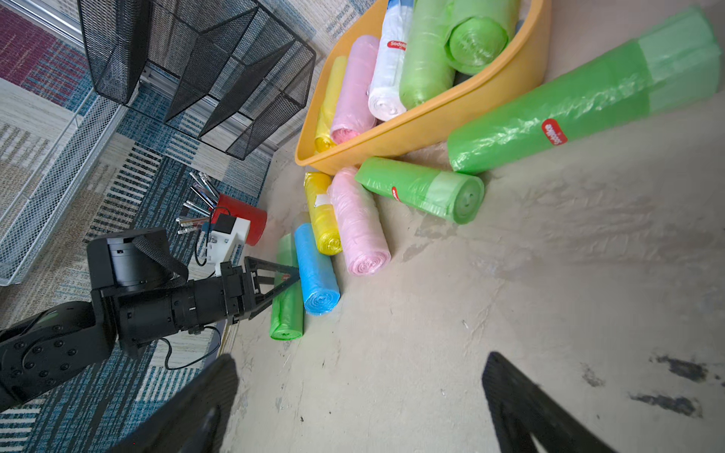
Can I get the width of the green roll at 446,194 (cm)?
My estimate is 3.9 centimetres.
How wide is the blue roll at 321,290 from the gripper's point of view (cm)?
The blue roll at 321,290: about 4.5 centimetres.
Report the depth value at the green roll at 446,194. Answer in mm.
Its depth is about 218 millimetres.
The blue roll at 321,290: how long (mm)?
close to 128 millimetres
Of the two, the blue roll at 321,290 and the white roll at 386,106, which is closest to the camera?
Going with the white roll.
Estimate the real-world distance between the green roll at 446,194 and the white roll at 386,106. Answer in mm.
I'd say 123 millimetres.
